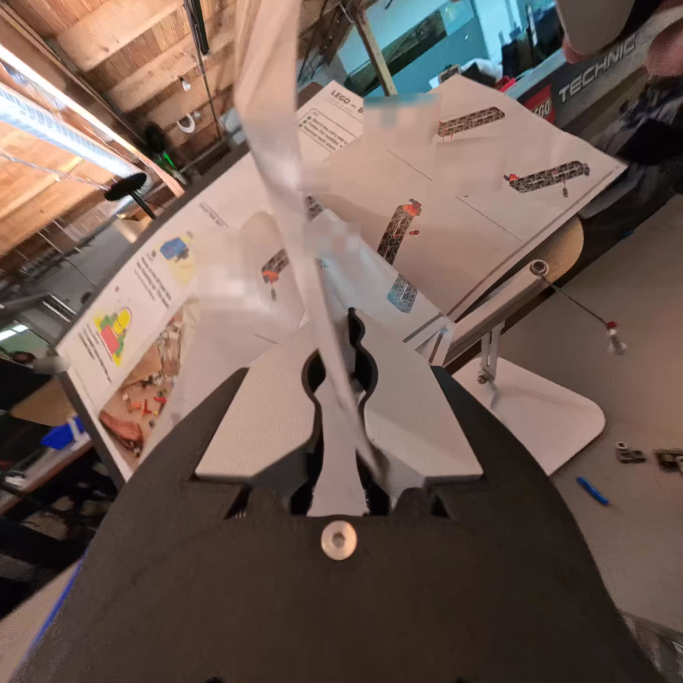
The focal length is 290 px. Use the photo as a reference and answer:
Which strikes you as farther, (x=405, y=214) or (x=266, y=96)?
(x=405, y=214)

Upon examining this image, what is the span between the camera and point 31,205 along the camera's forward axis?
4.701 m

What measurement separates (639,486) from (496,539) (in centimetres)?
28.6

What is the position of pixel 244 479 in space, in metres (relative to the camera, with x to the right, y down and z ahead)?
(-0.021, 0.030, 0.063)

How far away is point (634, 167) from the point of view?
396mm

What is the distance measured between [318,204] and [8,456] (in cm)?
338.4

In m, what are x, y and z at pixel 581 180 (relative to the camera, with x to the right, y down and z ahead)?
(0.205, -0.137, 0.244)

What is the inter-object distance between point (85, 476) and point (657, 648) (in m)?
2.595

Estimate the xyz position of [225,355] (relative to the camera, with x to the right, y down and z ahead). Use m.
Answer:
(-0.091, 0.011, 0.226)

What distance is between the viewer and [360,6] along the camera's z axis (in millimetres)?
4832

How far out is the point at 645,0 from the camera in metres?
0.124

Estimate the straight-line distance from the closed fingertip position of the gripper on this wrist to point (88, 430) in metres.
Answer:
0.302

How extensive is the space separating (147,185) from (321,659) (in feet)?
21.301

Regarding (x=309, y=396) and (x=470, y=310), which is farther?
(x=470, y=310)

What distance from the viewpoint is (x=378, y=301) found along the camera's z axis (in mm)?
198

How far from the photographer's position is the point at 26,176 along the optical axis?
3.977m

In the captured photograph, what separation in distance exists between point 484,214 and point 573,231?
77 millimetres

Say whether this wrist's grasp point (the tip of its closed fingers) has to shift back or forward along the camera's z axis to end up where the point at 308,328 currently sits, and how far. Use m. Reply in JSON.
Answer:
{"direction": "back", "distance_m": 0.037}

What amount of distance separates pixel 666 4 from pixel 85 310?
1.589 feet

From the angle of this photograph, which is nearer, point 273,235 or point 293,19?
point 293,19

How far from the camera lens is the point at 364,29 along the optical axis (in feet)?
16.286

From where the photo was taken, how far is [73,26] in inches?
112.35

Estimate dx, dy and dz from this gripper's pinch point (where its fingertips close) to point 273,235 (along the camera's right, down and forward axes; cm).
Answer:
(-5.6, -7.2, 8.3)

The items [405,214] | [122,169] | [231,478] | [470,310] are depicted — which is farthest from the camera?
[122,169]

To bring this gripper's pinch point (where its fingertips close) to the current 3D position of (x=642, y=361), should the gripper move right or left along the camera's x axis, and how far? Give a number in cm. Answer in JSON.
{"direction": "right", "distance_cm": 31.1}

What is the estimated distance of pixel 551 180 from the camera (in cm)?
24.6

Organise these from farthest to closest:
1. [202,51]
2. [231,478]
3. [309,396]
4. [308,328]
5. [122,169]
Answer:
[122,169]
[202,51]
[308,328]
[309,396]
[231,478]
